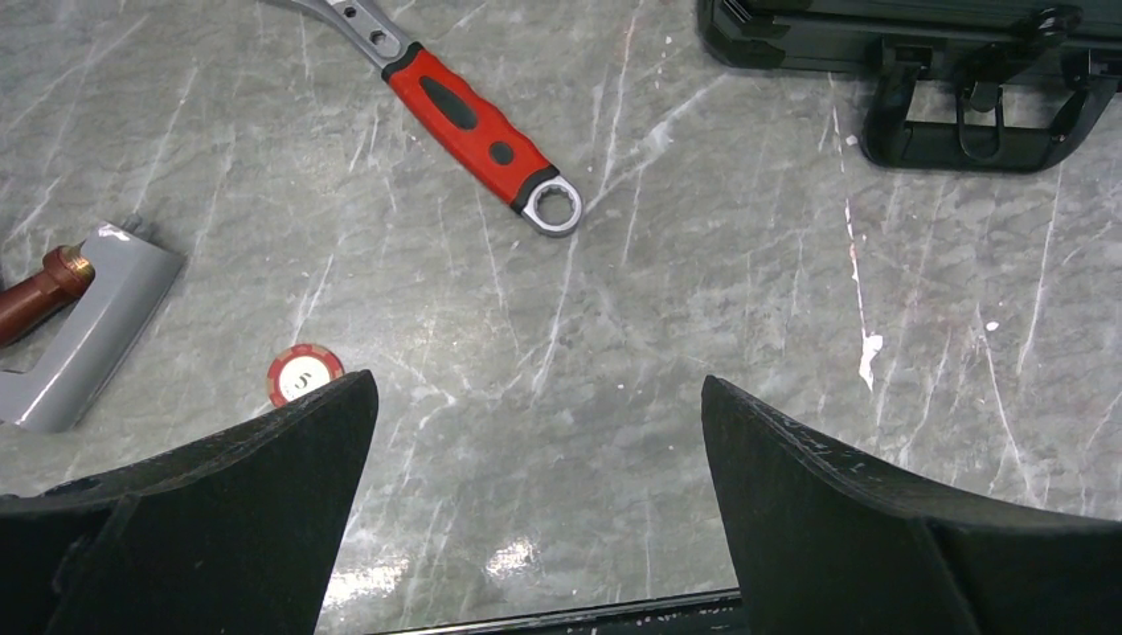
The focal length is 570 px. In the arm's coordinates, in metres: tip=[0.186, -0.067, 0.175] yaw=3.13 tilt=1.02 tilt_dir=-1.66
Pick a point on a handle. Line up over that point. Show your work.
Handle: pixel (56, 285)
Where the gripper would land: (511, 390)
Error right in the picture ≈ -0.224 m
Error up in the picture ≈ 0.048 m
Picture right, in the arm's axes = (cos(yaw), sin(yaw)) = (cos(3.13), sin(3.13)) = (-1.000, 0.012)
Picture up, in the arm's axes = (-sin(yaw), cos(yaw)) = (-0.012, -1.000)
Move = error right × picture right + error up × picture up = -0.224 × (-1.000, 0.012) + 0.048 × (-0.012, -1.000) = (0.223, -0.051) m
Goal = tip + move = (0.186, -0.067) + (0.223, -0.051) = (0.409, -0.118) m
Length of the move = √(0.223² + (-0.051)²) = 0.229 m
Lined up to begin with (within 0.02 m)? 0.229 ≥ 0.02, so no
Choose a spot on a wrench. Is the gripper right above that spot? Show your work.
Wrench: pixel (465, 122)
Where the gripper would land: (511, 390)
Error right in the picture ≈ -0.028 m
Error up in the picture ≈ 0.144 m
Picture right, in the arm's axes = (cos(yaw), sin(yaw)) = (cos(3.13), sin(3.13)) = (-1.000, 0.012)
Picture up, in the arm's axes = (-sin(yaw), cos(yaw)) = (-0.012, -1.000)
Move = error right × picture right + error up × picture up = -0.028 × (-1.000, 0.012) + 0.144 × (-0.012, -1.000) = (0.026, -0.144) m
Goal = tip + move = (0.186, -0.067) + (0.026, -0.144) = (0.212, -0.211) m
Length of the move = √(0.026² + (-0.144)²) = 0.146 m
Lined up (within 0.02 m)? 0.146 ≥ 0.02, so no
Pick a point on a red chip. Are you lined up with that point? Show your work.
Red chip: pixel (306, 367)
Where the gripper would land: (511, 390)
Error right in the picture ≈ -0.110 m
Error up in the picture ≈ 0.011 m
Picture right, in the arm's axes = (cos(yaw), sin(yaw)) = (cos(3.13), sin(3.13)) = (-1.000, 0.012)
Picture up, in the arm's axes = (-sin(yaw), cos(yaw)) = (-0.012, -1.000)
Move = error right × picture right + error up × picture up = -0.110 × (-1.000, 0.012) + 0.011 × (-0.012, -1.000) = (0.110, -0.012) m
Goal = tip + move = (0.186, -0.067) + (0.110, -0.012) = (0.296, -0.079) m
Length of the move = √(0.110² + (-0.012)²) = 0.111 m
Lined up (within 0.02 m)? 0.111 ≥ 0.02, so no
